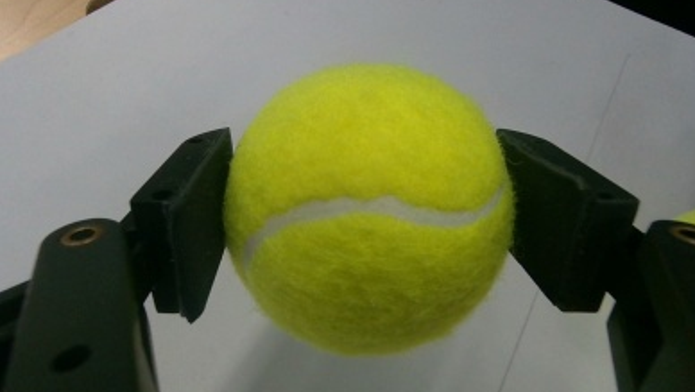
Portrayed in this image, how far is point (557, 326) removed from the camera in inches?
7.10

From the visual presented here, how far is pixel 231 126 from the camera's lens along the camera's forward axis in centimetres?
20.8

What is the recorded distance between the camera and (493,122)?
238mm

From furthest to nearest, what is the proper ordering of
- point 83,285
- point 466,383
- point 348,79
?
1. point 466,383
2. point 348,79
3. point 83,285

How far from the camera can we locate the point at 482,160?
0.267 feet

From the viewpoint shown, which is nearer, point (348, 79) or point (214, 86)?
point (348, 79)

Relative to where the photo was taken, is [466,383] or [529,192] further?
[466,383]

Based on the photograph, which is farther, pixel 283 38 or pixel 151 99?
pixel 283 38

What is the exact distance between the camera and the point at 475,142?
82 mm

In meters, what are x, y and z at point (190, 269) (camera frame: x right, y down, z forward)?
(-0.032, 0.015, 0.079)

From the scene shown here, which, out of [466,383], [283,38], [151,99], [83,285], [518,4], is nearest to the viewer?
[83,285]

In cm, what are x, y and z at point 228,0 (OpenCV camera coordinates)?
(-8.1, -13.3, 25.9)

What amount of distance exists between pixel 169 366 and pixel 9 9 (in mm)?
273

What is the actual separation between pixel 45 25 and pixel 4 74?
72 mm

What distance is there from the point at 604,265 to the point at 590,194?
0.016m

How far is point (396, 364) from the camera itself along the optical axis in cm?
16.2

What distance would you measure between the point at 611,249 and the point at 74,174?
0.211 metres

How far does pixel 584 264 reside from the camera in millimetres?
80

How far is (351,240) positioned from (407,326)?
0.071 ft

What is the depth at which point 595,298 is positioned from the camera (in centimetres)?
8.4

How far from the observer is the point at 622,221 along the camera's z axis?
2.97 inches

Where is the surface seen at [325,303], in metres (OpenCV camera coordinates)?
(-0.005, 0.021, 0.077)

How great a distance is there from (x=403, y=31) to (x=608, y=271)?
23.1 cm
